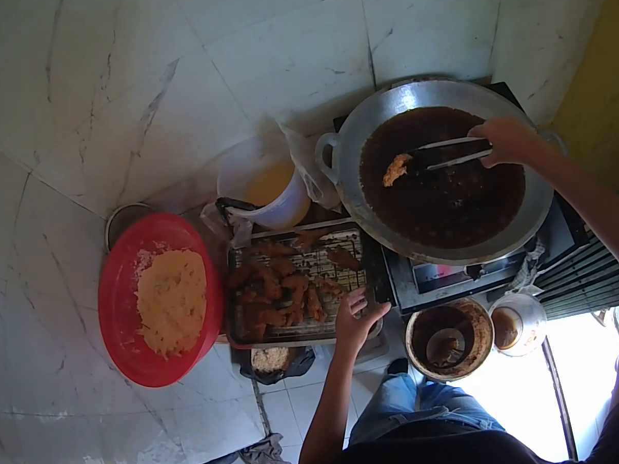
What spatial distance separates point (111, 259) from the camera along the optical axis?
0.806 meters

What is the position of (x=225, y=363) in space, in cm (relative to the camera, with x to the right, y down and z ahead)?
(-39.5, 58.2, 129.7)

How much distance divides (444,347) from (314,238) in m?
0.798

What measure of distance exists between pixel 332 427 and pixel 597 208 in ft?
1.533

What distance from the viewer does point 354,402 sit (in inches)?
47.73

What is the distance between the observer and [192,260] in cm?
89.1

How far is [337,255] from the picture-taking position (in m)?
0.736

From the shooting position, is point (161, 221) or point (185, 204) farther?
point (185, 204)

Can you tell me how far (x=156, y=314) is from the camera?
2.865ft

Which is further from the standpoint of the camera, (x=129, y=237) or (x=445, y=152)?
(x=129, y=237)

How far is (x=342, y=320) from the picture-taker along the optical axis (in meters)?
0.510

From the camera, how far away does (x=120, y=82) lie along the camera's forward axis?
492 mm

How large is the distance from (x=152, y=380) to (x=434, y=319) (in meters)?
1.099

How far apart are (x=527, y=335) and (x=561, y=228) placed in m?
0.848

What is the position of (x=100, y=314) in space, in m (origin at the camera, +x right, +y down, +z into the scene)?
(-0.613, 0.229, 0.742)

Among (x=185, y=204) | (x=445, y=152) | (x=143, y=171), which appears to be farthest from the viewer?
(x=185, y=204)

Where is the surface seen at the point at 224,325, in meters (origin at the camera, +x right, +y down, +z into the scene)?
(-0.224, 0.238, 0.772)

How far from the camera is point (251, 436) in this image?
3.977ft

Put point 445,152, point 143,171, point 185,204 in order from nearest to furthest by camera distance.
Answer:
point 445,152, point 143,171, point 185,204

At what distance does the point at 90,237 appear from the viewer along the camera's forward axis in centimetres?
82.7

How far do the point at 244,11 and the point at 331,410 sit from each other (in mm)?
674

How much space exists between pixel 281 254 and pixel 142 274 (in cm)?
47.9
